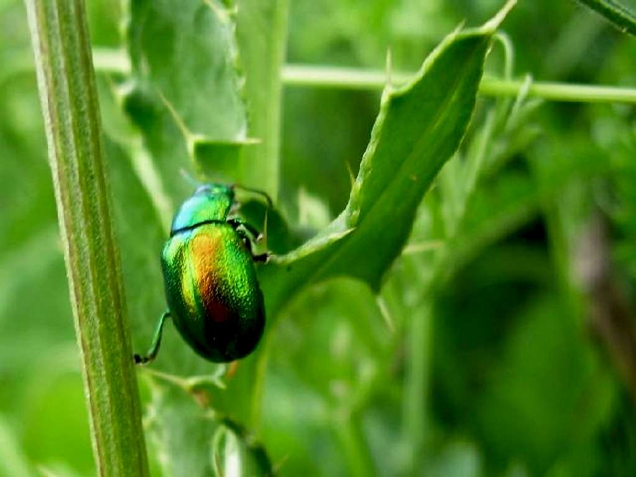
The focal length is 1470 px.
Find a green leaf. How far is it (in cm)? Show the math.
Position in the image: (392, 171)
Edge pixels: (272, 314), (509, 6)
Size in pixels = √((509 − 272)² + (314 − 6)²) = 389 px
Actual size ≈ 2.0 cm
Distance from the camera = focal length × actual size / size in pixels = 1470 × 2.0 / 389 = 7.6 cm
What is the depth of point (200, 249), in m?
0.09
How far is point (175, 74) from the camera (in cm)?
8.8
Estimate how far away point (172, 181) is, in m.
0.09
